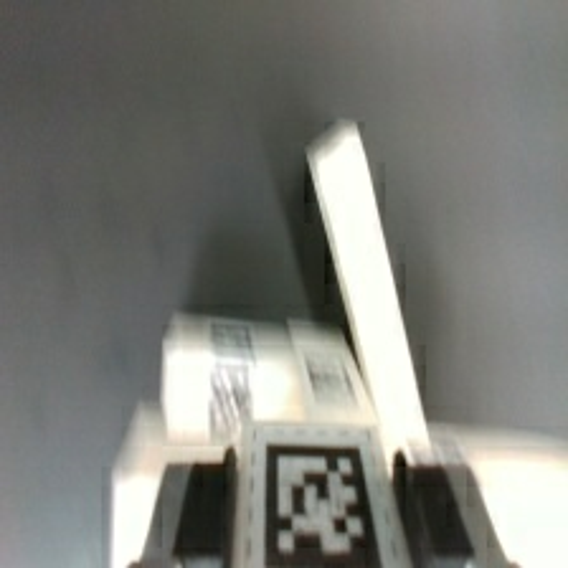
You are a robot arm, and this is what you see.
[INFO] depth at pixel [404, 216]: 0.211m
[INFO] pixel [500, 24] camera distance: 0.203m
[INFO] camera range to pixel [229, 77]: 0.194m
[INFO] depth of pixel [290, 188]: 0.204m
